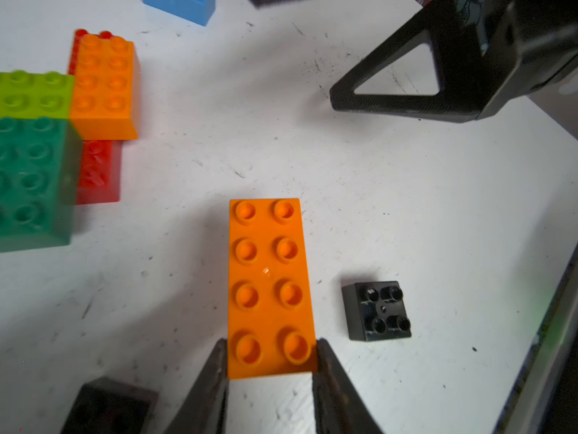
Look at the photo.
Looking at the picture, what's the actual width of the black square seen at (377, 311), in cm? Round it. about 4 centimeters
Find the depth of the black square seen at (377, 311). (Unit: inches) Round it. about 6 inches
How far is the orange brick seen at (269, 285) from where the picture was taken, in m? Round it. about 0.09 meters
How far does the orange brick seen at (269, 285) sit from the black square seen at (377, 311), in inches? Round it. about 4 inches
